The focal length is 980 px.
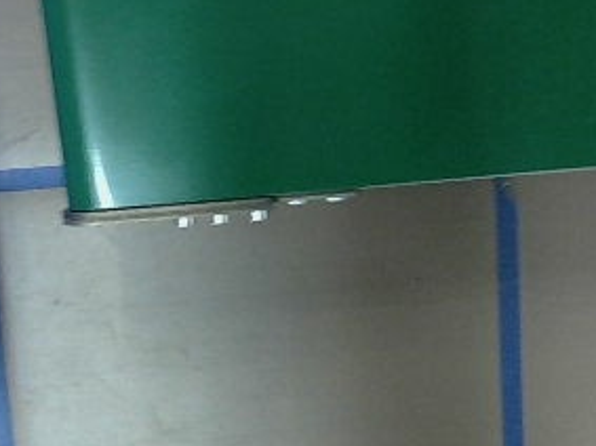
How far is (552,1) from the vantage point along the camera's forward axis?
0.374 m

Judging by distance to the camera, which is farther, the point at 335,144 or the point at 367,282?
the point at 367,282

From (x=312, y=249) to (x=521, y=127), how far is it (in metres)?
0.115

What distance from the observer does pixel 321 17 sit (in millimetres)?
367

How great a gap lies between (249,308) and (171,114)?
0.119m

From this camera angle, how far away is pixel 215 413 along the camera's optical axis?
456 millimetres

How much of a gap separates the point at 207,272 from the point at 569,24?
0.186m

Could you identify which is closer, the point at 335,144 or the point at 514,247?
the point at 335,144

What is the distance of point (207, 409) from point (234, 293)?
5.7 cm

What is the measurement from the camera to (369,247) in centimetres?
45.2

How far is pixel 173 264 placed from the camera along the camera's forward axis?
1.458ft

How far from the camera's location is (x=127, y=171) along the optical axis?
1.201ft

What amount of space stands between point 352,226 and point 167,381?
0.369 ft

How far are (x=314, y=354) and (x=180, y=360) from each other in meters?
0.063

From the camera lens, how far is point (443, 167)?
0.377m

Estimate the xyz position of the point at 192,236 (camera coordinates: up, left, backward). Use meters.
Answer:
(-0.006, 0.048, -0.443)

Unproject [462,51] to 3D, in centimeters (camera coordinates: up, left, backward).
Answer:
(6.4, -6.1, -37.3)

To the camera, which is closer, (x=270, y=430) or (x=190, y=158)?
(x=190, y=158)

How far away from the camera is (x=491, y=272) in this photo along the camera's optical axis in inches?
18.05

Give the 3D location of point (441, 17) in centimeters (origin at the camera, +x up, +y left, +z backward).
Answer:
(7.6, -5.3, -37.2)

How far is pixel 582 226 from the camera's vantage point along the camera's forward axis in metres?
0.459
